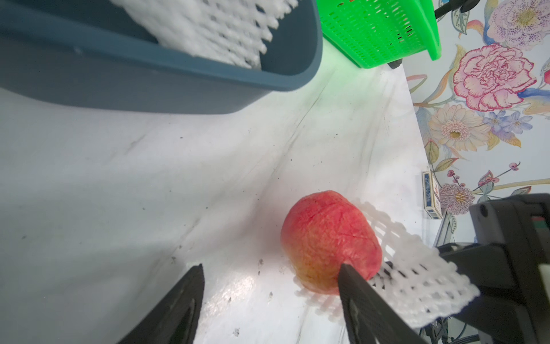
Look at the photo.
the bare red apple located at 327,233 L/R:
Right
L/R of the blue-grey bin located at 107,50 w.r.t. gripper:
Left
distance, fingertips to the green basket located at 379,31:
27.5 cm
